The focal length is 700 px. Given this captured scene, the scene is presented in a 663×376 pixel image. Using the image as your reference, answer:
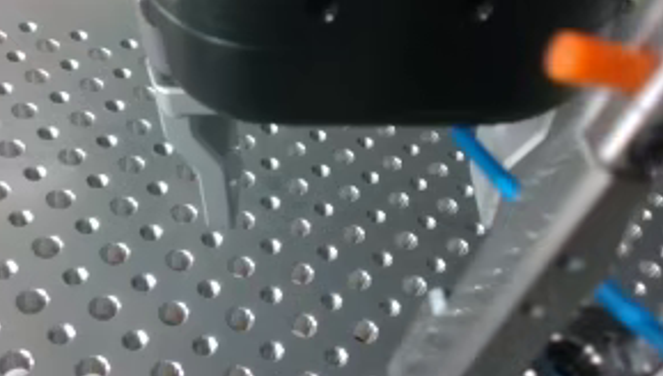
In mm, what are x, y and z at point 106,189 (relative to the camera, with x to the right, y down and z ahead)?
(-76, 0, 235)

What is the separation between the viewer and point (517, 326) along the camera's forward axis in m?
0.067

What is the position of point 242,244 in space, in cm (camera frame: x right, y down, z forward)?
(-3.0, 1.9, 23.4)

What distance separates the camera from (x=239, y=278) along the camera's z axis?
0.224 meters

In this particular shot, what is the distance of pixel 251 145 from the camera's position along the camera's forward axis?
269mm

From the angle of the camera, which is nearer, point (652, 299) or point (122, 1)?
point (652, 299)

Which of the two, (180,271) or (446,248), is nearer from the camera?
(180,271)

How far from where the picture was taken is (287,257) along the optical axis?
0.235 metres

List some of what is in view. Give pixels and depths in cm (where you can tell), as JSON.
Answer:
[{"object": "orange-tabbed fork clip", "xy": [618, 72], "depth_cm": 4.9}, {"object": "blue cable", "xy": [489, 166]}]

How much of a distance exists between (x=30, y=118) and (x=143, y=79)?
0.048 metres

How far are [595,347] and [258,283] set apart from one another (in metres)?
0.154

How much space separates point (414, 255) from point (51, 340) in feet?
0.403

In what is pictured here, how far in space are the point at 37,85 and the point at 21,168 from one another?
43 millimetres

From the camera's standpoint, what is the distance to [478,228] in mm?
269

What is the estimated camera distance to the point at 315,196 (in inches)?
10.12

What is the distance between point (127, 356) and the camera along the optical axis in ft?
0.644

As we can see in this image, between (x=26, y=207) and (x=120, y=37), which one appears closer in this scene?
(x=26, y=207)

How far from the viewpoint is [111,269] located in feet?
0.701
